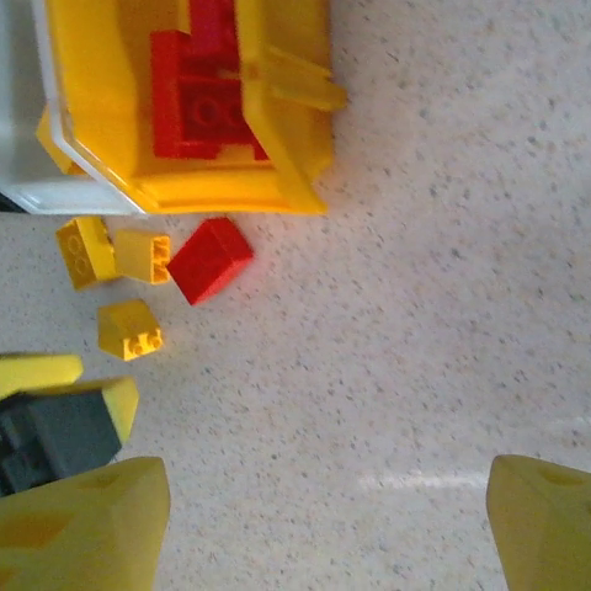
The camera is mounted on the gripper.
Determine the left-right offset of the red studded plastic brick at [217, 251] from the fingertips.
Left 6 cm
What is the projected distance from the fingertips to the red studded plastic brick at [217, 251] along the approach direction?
19 cm
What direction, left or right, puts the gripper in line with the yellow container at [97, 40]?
Left
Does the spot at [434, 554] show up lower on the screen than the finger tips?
Yes
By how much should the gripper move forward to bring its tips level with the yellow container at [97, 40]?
20 cm
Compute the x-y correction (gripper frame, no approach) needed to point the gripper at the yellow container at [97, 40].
Left 11 cm / up 8 cm
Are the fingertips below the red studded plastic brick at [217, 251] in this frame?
Yes
